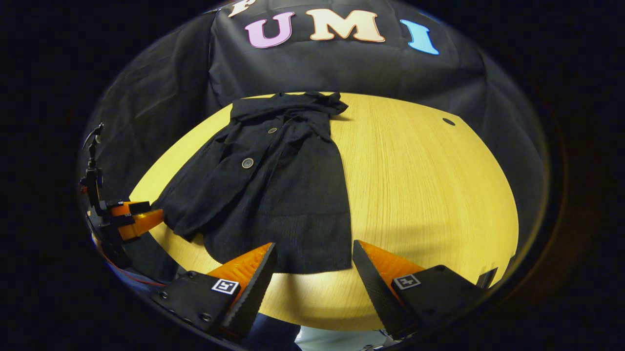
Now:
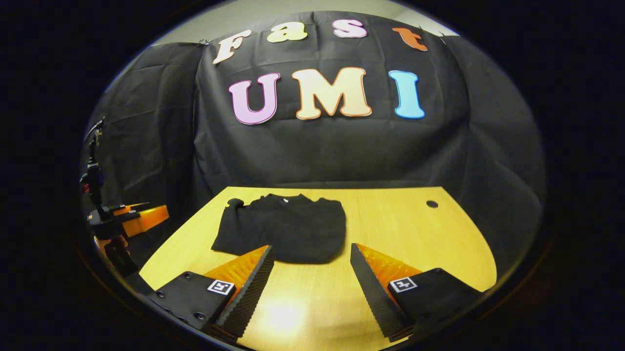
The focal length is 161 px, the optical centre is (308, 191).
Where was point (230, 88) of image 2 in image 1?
[246, 27]
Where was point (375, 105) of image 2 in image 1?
[388, 36]
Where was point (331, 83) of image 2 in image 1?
[343, 17]
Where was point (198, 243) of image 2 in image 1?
[204, 135]
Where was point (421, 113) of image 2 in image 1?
[435, 51]
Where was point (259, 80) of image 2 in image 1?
[274, 17]
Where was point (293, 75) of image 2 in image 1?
[307, 12]
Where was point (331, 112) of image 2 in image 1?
[344, 36]
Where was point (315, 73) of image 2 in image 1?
[328, 11]
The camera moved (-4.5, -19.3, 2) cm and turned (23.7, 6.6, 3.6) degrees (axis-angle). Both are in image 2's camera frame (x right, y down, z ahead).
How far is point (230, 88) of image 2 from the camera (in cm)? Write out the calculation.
In image 1: (246, 27)
Lens distortion: too large to triangulate
Depth ≈ 63.1 cm
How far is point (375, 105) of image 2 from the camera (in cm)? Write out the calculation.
In image 1: (388, 36)
Lens distortion: too large to triangulate
Depth ≈ 60.7 cm
